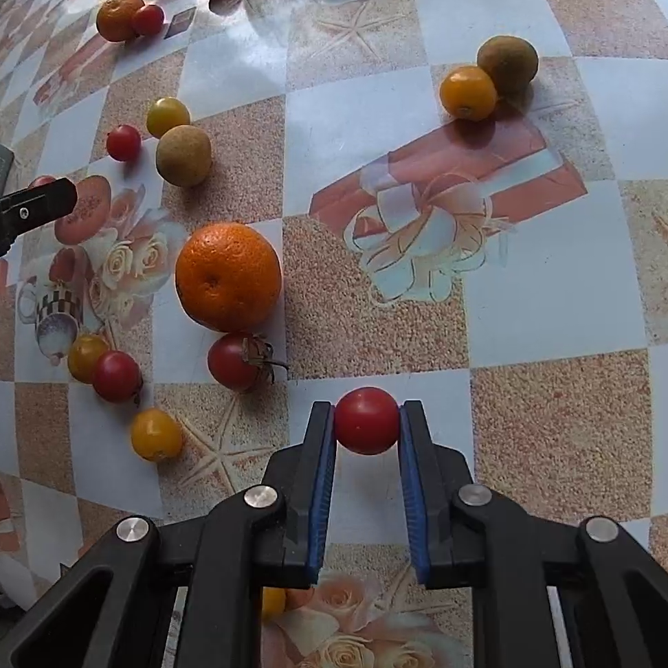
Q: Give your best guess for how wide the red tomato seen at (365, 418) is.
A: 0.018 m wide.
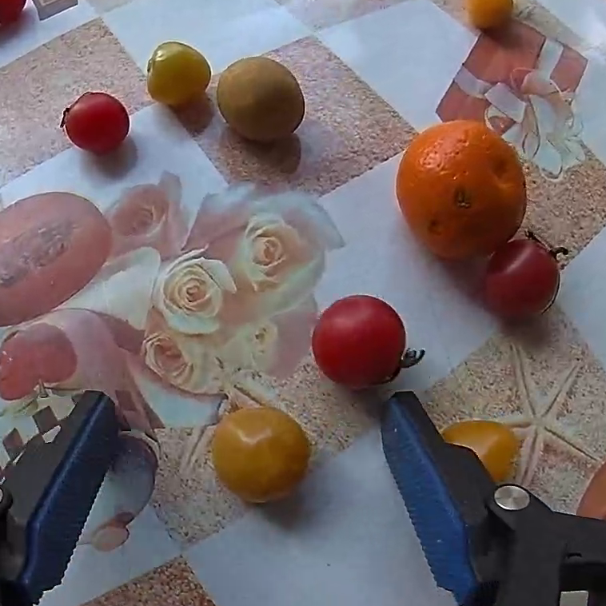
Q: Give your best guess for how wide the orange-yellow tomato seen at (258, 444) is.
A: 0.022 m wide.
